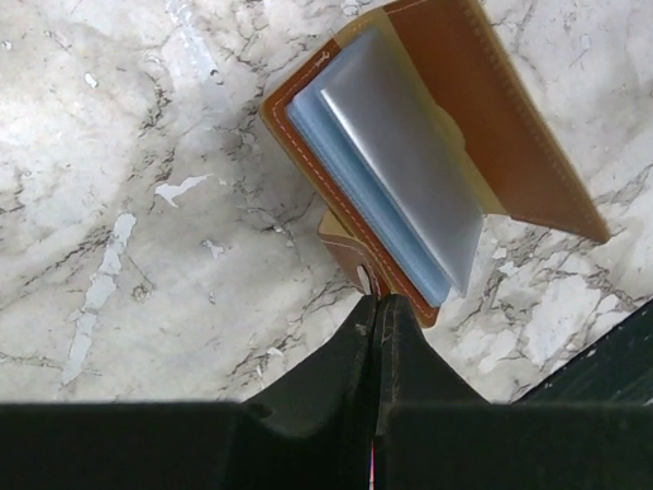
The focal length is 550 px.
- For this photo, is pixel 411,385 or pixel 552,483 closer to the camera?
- pixel 552,483
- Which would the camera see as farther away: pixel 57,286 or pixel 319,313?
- pixel 319,313
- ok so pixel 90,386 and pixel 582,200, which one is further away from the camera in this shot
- pixel 90,386
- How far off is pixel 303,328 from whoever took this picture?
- 23.6 centimetres
